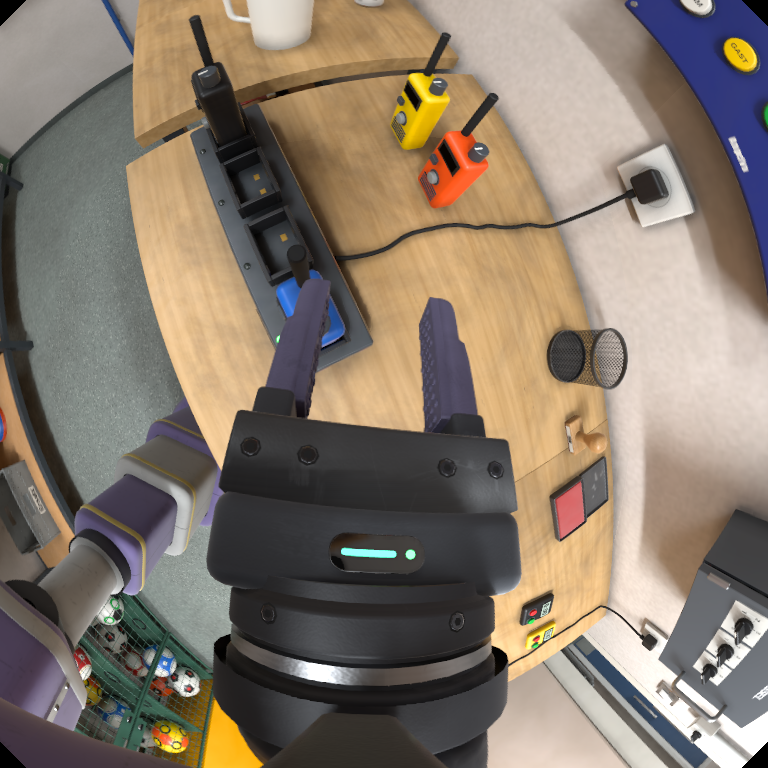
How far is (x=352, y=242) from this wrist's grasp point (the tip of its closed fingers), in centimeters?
27.6

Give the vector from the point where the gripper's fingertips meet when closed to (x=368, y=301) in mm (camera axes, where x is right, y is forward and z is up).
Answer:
(-16, 247, 67)

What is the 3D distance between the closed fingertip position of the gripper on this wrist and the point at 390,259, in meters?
0.275

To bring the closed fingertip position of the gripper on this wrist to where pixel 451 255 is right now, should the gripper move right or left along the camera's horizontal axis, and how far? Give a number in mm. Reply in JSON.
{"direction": "right", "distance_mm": 92}

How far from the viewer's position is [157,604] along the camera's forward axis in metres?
1.189

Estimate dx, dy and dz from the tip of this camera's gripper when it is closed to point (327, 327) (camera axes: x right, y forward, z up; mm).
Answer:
(-34, 73, 3)

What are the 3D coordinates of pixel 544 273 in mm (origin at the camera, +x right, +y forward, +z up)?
(243, 417, 168)

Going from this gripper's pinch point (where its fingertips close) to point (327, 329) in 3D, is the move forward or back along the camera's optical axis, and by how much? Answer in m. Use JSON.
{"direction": "forward", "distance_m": 0.073}

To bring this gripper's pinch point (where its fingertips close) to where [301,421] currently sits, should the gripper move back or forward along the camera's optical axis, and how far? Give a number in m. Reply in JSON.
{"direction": "back", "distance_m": 0.056}

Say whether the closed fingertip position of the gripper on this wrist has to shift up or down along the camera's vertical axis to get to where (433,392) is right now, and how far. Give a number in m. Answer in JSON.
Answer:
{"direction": "down", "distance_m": 0.036}

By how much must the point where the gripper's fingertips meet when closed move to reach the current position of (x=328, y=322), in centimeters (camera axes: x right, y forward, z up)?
(-3.3, 7.3, 0.6)

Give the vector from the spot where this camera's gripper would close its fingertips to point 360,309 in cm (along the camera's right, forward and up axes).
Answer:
(-2.5, 24.6, 5.6)

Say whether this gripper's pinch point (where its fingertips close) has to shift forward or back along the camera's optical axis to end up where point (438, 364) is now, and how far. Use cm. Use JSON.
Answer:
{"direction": "back", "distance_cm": 2.4}

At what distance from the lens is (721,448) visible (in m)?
0.245

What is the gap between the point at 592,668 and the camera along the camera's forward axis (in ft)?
5.154

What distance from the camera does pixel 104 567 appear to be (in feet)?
0.940

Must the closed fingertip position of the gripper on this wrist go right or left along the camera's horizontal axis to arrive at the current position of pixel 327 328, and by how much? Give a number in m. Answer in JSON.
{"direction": "left", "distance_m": 0.034}
